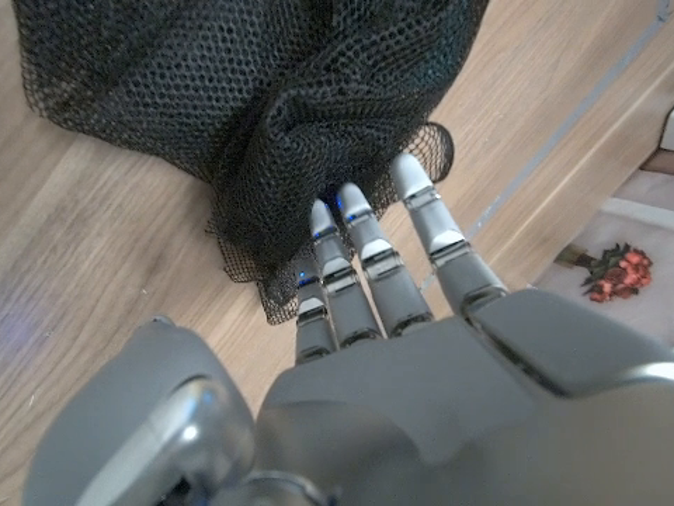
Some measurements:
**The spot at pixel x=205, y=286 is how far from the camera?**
23.1cm

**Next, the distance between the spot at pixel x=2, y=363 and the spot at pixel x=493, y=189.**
47.1cm

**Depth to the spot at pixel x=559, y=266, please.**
60.0cm

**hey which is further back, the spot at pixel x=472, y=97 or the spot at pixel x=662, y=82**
the spot at pixel x=662, y=82

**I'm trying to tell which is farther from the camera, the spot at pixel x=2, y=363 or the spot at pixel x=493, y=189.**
the spot at pixel x=493, y=189

